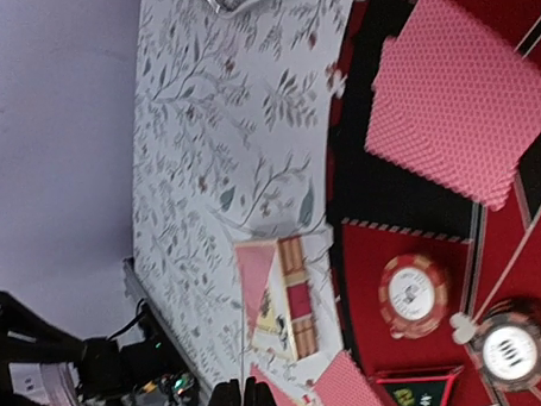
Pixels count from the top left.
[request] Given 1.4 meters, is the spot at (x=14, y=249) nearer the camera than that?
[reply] yes
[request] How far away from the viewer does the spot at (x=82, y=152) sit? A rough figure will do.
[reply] It's about 60 centimeters away.
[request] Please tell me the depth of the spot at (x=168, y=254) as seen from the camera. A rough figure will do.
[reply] 51 centimeters from the camera.
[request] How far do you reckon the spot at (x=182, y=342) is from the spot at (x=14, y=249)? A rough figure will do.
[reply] ~34 centimeters
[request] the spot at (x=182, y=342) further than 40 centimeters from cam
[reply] yes
